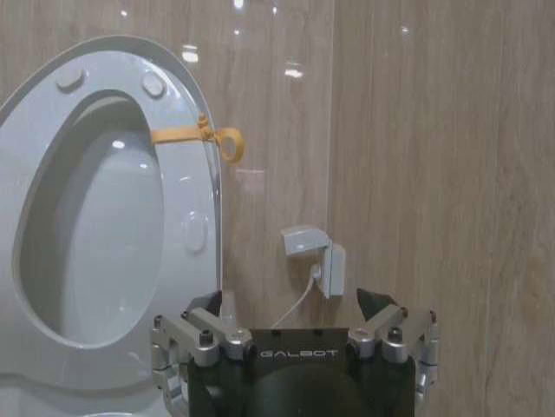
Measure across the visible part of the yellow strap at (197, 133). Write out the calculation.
Actual size ≈ 12.1 cm
Opposite edges: (171, 127), (244, 145)
Size in pixels = √((244 - 171)² + (145 - 127)²) = 75 px
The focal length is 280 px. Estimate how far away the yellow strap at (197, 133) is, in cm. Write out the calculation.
Depth = focal length · actual size / size in pixels = 280 · 12.1 / 75 = 45.2 cm
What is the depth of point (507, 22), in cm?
32.9
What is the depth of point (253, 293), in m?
0.786
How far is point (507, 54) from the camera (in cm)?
32.7
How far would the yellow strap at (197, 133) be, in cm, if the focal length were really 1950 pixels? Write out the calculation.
Depth = focal length · actual size / size in pixels = 1950 · 12.1 / 75 = 314.6 cm
